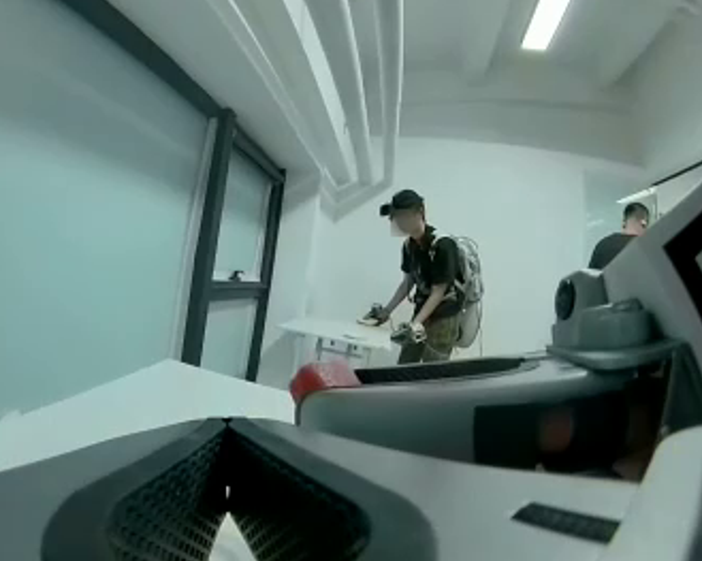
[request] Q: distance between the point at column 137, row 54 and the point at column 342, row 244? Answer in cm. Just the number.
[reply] 263.2
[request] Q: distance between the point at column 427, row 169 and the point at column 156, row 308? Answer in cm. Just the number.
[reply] 294.2
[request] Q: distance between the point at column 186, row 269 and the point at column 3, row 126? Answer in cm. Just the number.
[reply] 98.6
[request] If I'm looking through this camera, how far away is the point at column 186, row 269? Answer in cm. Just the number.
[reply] 134.1
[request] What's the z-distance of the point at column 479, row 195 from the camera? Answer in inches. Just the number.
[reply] 129.6
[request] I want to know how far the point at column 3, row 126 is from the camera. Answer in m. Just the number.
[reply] 0.415
